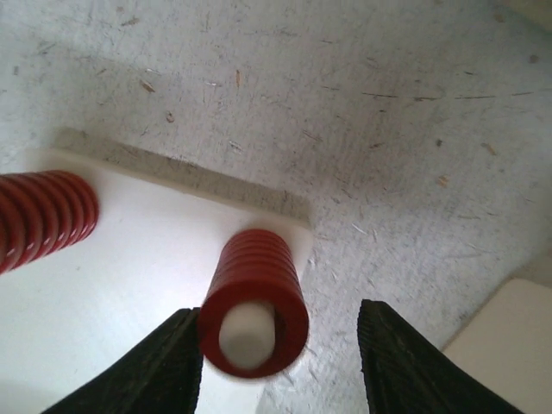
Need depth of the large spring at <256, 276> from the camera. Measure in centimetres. 8 cm.
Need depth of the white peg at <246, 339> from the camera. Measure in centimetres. 8 cm.
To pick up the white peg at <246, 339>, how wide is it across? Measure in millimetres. 13 mm.
